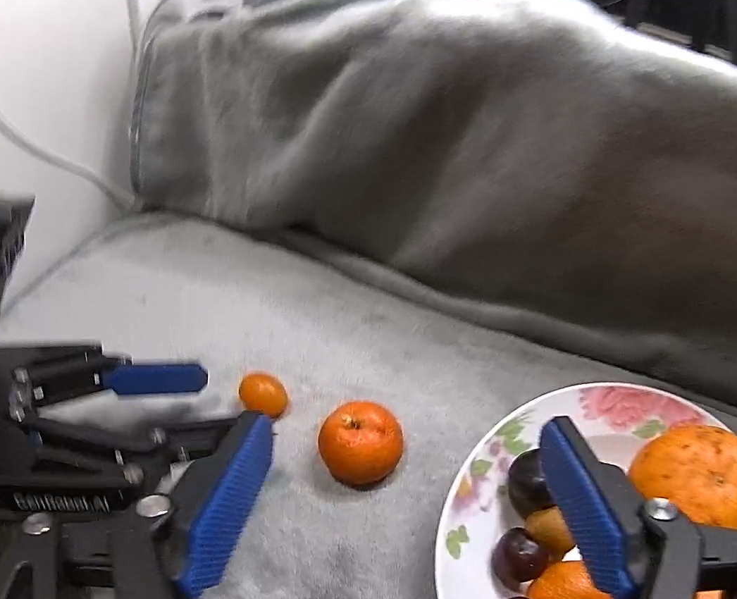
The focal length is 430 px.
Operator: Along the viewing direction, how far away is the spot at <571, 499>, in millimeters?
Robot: About 88 mm
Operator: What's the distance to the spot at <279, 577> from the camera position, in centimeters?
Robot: About 16.7 cm
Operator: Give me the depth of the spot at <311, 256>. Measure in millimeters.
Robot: About 355 mm
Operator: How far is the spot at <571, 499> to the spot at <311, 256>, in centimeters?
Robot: About 29.5 cm
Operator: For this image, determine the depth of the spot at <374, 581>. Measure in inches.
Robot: About 6.5 in
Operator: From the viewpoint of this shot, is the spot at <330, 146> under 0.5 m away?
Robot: Yes
